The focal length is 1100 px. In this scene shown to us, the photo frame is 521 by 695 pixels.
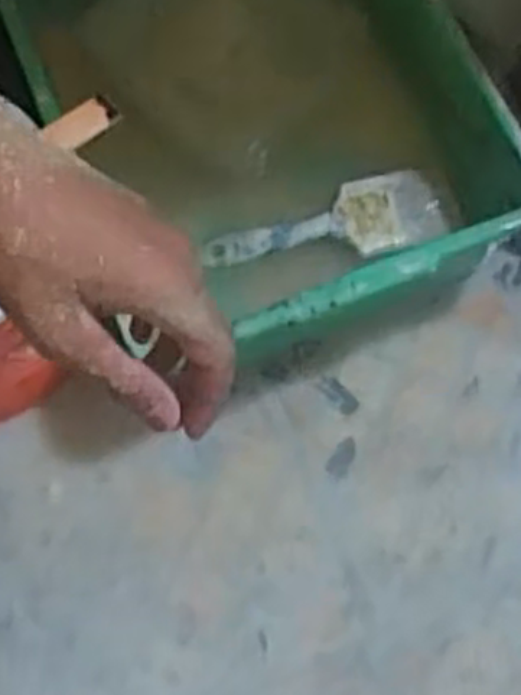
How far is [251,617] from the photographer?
776 mm

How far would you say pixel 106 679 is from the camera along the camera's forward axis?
0.762 meters

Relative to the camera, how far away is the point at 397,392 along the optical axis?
32.45 inches

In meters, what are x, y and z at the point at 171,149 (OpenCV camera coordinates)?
(-0.072, -0.159, 0.884)

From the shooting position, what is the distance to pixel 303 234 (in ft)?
2.759

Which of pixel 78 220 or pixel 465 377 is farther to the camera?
pixel 465 377

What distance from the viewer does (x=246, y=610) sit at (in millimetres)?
777

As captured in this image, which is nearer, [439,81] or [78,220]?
[78,220]

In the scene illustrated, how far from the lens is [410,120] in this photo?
0.846 m

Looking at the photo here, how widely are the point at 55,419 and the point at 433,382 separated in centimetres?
28.0

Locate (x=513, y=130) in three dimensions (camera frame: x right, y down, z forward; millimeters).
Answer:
(181, -155, 773)

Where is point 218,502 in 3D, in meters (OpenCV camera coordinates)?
(-0.029, 0.108, 0.803)

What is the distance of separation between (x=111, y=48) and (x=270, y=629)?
461 mm

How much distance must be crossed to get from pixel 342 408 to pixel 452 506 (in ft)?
0.345

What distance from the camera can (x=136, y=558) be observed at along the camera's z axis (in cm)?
79.3

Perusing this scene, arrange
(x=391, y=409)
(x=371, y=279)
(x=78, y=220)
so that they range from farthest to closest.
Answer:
(x=391, y=409), (x=371, y=279), (x=78, y=220)

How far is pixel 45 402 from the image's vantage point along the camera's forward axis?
83.2cm

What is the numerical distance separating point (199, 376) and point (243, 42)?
45.9cm

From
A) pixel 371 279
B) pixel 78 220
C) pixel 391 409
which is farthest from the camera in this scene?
pixel 391 409

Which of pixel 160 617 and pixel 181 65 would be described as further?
pixel 181 65

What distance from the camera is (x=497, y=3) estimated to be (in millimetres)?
920

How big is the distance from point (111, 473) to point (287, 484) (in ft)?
0.416

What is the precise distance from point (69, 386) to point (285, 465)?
0.171 meters
